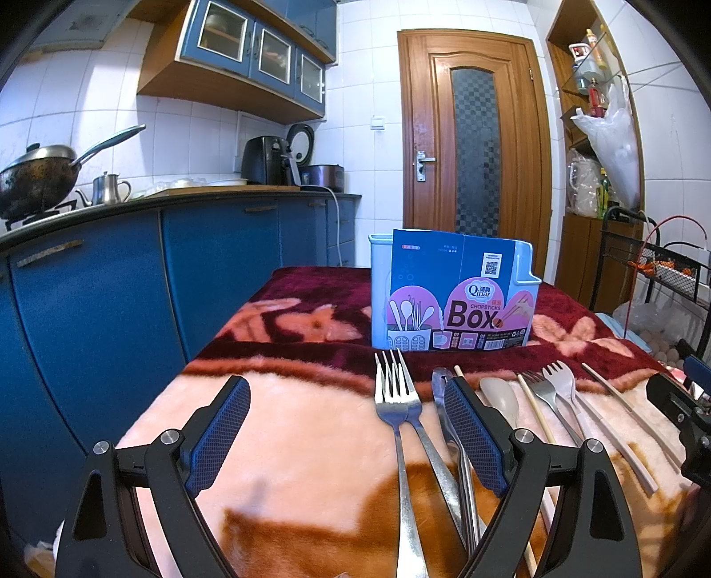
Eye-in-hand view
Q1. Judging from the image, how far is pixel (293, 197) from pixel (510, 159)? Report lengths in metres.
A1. 1.176

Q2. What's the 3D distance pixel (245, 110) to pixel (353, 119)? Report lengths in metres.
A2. 0.647

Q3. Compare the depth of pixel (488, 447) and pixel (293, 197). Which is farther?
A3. pixel (293, 197)

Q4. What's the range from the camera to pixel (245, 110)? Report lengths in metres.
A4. 1.151

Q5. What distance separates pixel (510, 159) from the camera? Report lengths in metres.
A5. 1.160

